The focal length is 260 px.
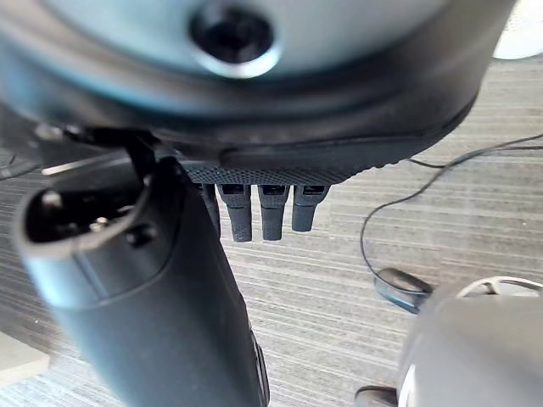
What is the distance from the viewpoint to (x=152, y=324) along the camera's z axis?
0.061 m

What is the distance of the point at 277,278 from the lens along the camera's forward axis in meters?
0.644

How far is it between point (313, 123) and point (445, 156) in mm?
625

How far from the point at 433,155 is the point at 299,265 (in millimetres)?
390

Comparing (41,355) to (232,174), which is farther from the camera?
(41,355)

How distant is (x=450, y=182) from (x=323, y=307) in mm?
390

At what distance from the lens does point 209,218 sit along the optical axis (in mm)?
75

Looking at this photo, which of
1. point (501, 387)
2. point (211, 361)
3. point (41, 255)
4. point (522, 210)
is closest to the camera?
point (41, 255)

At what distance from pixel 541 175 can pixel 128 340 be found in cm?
74.1

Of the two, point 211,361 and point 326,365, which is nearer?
point 211,361

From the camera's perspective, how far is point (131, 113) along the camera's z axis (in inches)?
2.14

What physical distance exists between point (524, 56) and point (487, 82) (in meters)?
0.094

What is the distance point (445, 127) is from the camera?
2.64 inches

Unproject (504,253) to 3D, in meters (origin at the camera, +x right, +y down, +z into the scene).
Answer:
(0.467, 0.081, 0.511)

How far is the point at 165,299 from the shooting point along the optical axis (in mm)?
61

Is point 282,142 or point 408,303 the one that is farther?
point 408,303

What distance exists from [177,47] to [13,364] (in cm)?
126.0

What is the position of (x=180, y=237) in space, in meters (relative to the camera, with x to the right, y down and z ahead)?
(-0.022, 0.006, 0.063)

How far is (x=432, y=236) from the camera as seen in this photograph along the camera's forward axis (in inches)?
21.48

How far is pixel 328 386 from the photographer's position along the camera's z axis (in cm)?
57.7

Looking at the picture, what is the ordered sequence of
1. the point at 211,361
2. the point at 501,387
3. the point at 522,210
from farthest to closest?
the point at 522,210, the point at 501,387, the point at 211,361

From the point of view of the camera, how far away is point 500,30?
5.4 cm

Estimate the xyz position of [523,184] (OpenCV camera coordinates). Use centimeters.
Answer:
(51.2, -5.7, 51.7)
